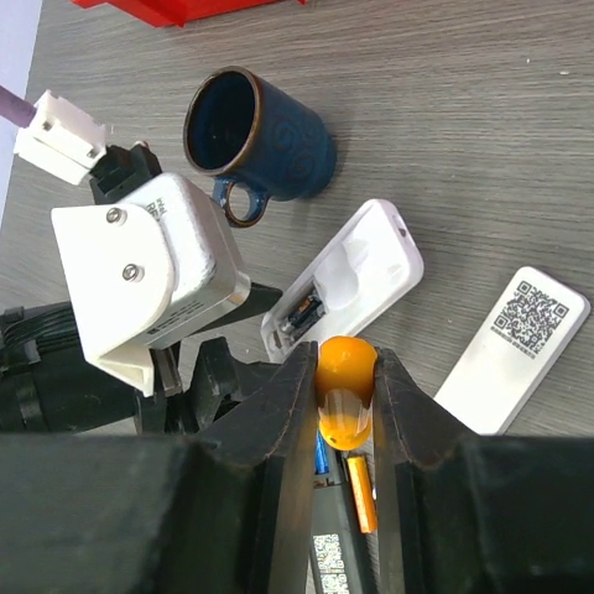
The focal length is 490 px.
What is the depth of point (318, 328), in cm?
27.2
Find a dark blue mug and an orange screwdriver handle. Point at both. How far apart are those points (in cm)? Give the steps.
Dark blue mug: pixel (254, 136), depth: about 25.6 cm
Orange screwdriver handle: pixel (347, 390), depth: about 12.7 cm
Gap in the image plane: about 12.1 cm
Depth gap = 25.6 - 12.7 = 12.9 cm
Total distance = sqrt(gap in the image plane^2 + depth gap^2) = sqrt(12.1^2 + 12.9^2) = 17.7 cm
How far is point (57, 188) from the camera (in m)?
0.55
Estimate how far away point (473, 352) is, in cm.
23.8
